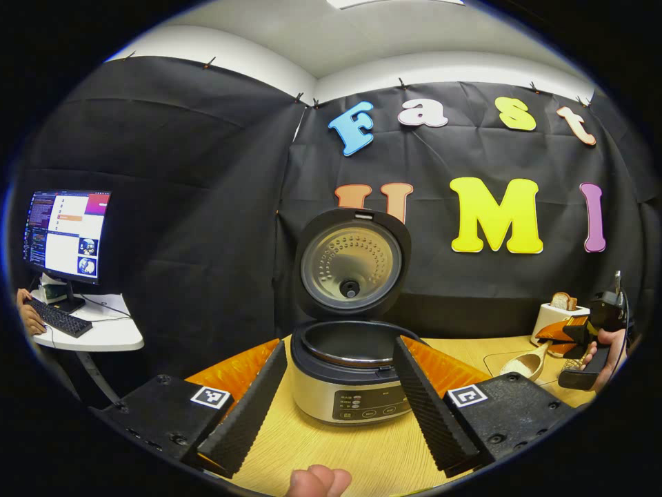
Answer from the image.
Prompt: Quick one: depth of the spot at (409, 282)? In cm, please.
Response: 69.6

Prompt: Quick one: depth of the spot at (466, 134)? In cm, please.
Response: 62.2

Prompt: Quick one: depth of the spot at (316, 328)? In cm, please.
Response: 36.5

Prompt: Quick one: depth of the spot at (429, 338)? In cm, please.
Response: 65.0

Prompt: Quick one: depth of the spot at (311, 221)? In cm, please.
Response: 35.9

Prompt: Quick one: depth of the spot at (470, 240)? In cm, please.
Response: 60.7

